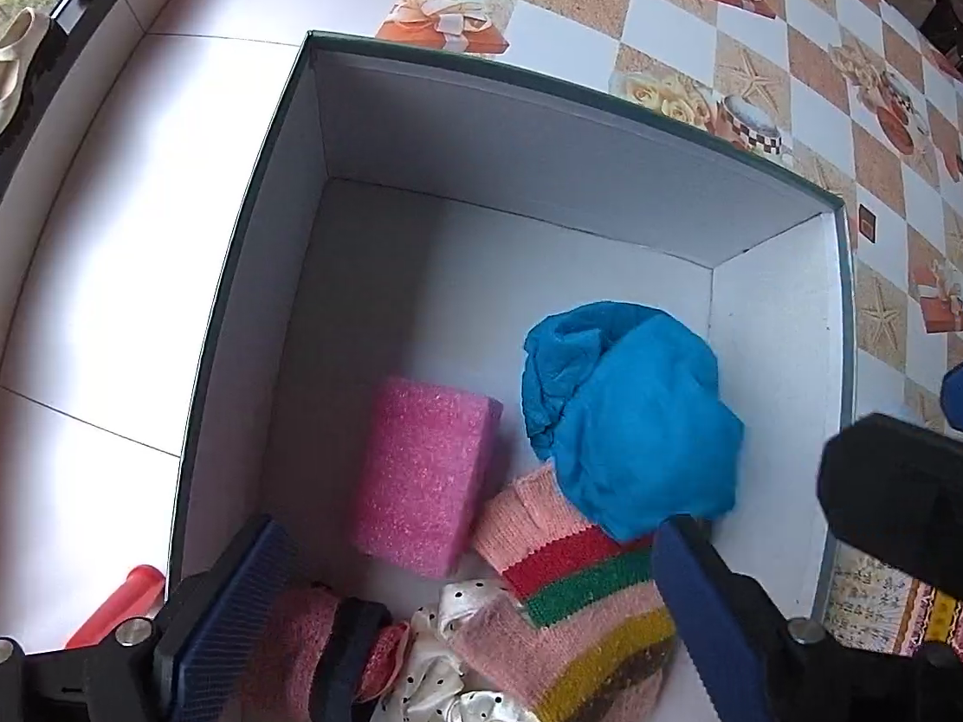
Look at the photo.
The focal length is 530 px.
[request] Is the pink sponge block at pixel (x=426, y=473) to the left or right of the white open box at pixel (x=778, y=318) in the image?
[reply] Left
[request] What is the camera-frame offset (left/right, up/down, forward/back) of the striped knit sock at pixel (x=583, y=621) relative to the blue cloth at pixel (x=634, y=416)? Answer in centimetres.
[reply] 1.4cm left, then 7.5cm down, then 0.3cm forward
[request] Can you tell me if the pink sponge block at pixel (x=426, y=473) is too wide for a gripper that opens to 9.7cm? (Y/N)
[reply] N
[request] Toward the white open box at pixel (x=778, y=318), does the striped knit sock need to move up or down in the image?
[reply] Up
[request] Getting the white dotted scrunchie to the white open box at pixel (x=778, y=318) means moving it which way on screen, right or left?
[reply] Right
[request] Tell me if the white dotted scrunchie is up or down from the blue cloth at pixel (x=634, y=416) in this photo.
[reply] Down
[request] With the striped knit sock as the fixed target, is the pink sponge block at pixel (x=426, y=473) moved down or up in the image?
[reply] Down
